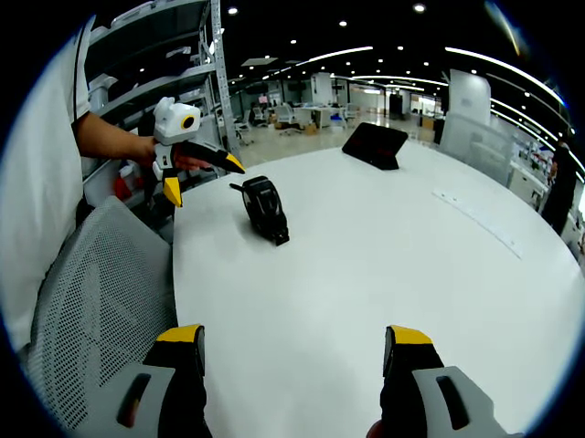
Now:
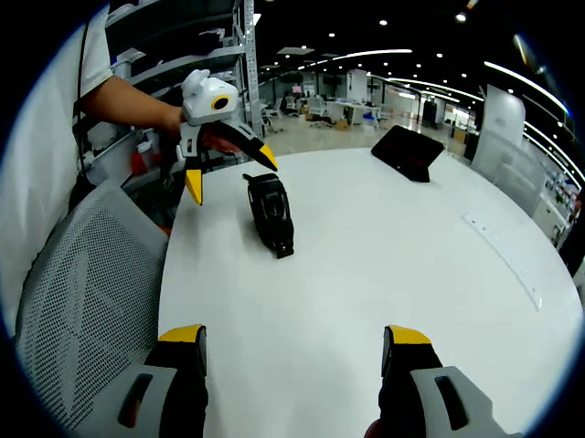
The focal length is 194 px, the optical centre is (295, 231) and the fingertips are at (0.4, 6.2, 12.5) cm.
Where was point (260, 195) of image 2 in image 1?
[255, 193]
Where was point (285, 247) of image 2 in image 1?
[282, 235]
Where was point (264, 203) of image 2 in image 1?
[260, 200]
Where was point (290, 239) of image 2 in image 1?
[285, 228]
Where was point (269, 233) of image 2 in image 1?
[266, 225]
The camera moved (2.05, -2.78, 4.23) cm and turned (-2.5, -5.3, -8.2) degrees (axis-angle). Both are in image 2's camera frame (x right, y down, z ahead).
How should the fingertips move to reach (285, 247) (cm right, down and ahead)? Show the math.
In image 1: (282, 235)
Lens distortion: small
Without the rotation = (282, 235) rotated by (2.5, 5.3, 8.2) degrees = (300, 226)
Disparity in y = 226 - 247 = -21 px
Pixels from centre = 226 - 231 = -5 px
Depth = (focal length * move down - pixels from centre * move ahead) / disparity = (194 * (-2.78) - (-5) * 4.23) / (-21) = (-539.32 - (-21.15)) / (-21) = -518.17 / (-21) = 24.7 cm
Right of the camera = (x - centre x) * depth / focal length = (285 - 295) * 24.7 / 194 = -1.3 cm
Down from the camera = (y - centre y) * depth / focal length = (247 - 231) * 24.7 / 194 = 2.0 cm
From the fingertips = (right, down, depth) - fingertips = (-1.3, 2.0, 24.7) - (0.4, 6.2, 12.5) = (-1.7, -4.2, 12.2) cm
Would closing now pinch that exact spot? no
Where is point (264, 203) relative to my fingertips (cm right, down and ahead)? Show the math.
In image 1: (260, 200)
Lens distortion: small
Without the rotation = (260, 200) rotated by (2.5, 5.3, 8.2) degrees = (283, 188)
Disparity in x = 283 - 264 = 19 px
Pixels from centre = 283 - 295 = -12 px
Depth = (focal length * move right - pixels from centre * move ahead) / disparity = (194 * 2.05 - (-12) * 4.23) / 19 = (397.7 - (-50.76)) / 19 = 448.46 / 19 = 23.6 cm
Right of the camera = (x - centre x) * depth / focal length = (264 - 295) * 23.6 / 194 = -3.8 cm
Down from the camera = (y - centre y) * depth / focal length = (203 - 231) * 23.6 / 194 = -3.4 cm
From the fingertips = (right, down, depth) - fingertips = (-3.8, -3.4, 23.6) - (0.4, 6.2, 12.5) = (-4.2, -9.6, 11.1) cm
Would closing now pinch that exact spot? no
